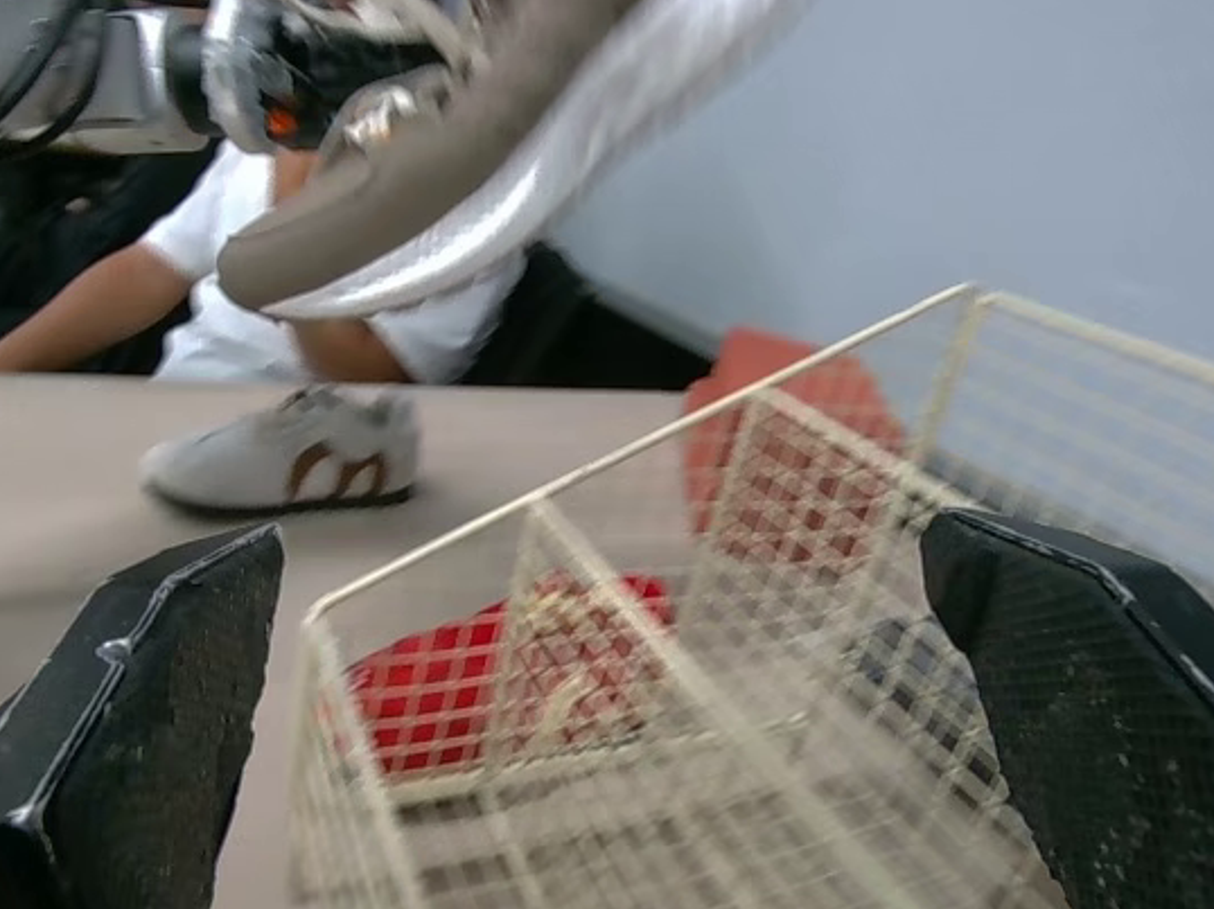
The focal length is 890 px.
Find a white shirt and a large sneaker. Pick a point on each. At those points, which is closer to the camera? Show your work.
White shirt: at (226, 341), depth ≈ 94.9 cm
Large sneaker: at (326, 449), depth ≈ 49.2 cm
Depths: 49.2 < 94.9
Answer: large sneaker
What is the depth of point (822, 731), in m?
0.361
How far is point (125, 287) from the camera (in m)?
1.018
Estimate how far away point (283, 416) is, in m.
0.493
